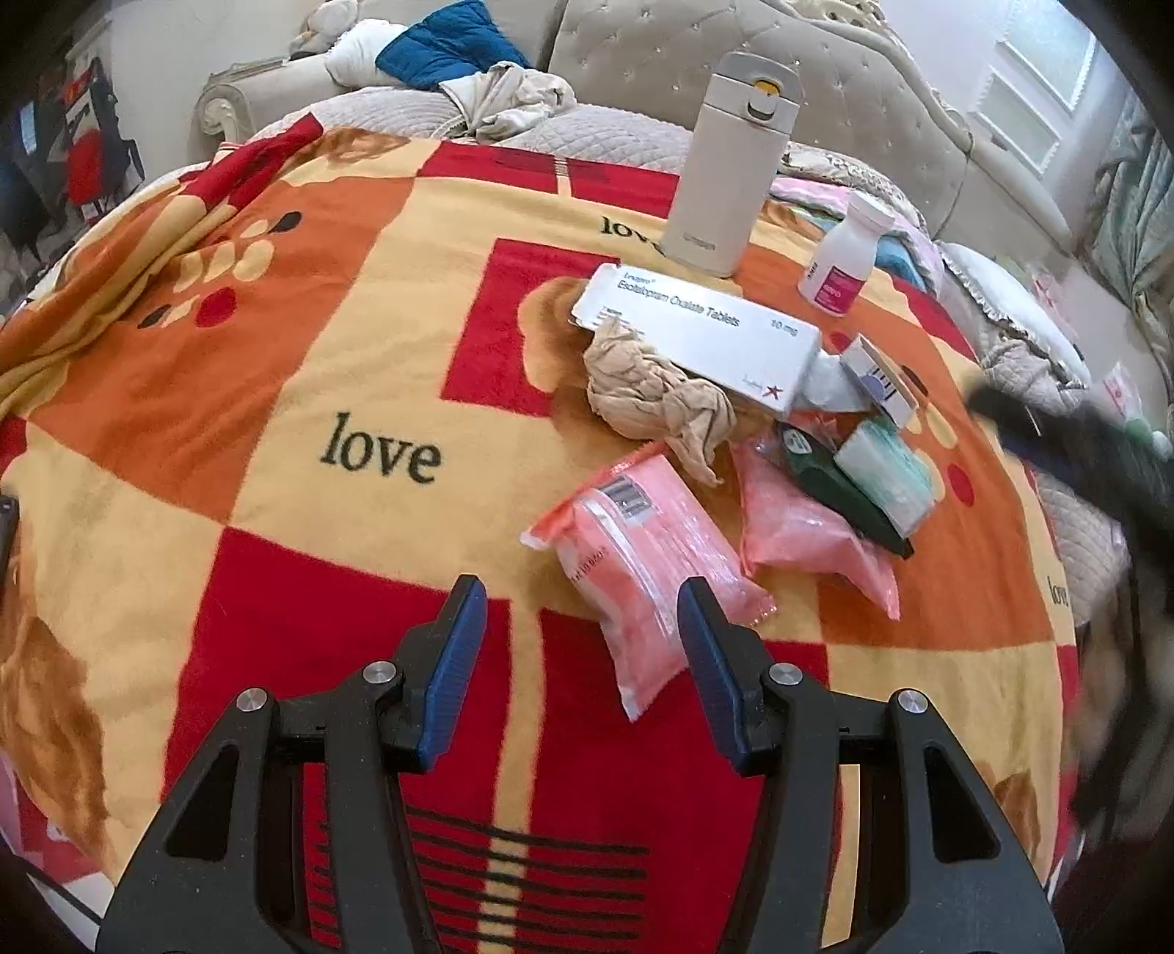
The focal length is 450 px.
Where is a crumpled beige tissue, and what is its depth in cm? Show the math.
Pixel: (654, 397)
Edges: (585, 353), (721, 446)
Apparent size = sqrt((721 - 585)^2 + (446 - 353)^2) = 165 px
Real size ≈ 7.1 cm
Distance from the camera = focal length * real size / apparent size = 450 * 7.1 / 165 = 19.4 cm
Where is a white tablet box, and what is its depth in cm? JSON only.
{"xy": [705, 331], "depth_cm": 19.5}
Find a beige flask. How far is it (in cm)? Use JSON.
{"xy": [727, 169], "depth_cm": 23.5}
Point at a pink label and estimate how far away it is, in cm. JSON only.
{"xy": [838, 291], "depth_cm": 29.9}
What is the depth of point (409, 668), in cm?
8.0
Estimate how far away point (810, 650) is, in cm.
16.3
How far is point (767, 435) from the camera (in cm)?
18.6
